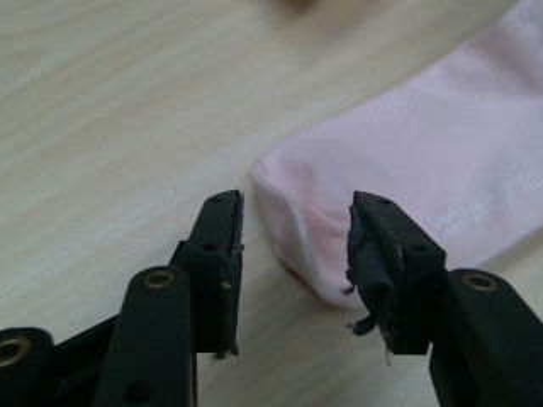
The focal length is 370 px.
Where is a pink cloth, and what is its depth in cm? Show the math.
Pixel: (487, 144)
Edges: (413, 78), (506, 247)
Size in the image = √((506 − 413)² + (247 − 78)²) = 193 px
Real size ≈ 8.1 cm
Distance from the camera = focal length × real size ÷ size in the image = 370 × 8.1 ÷ 193 = 15.5 cm
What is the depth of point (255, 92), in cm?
16.2
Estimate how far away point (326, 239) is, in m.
0.122
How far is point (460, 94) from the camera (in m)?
0.158
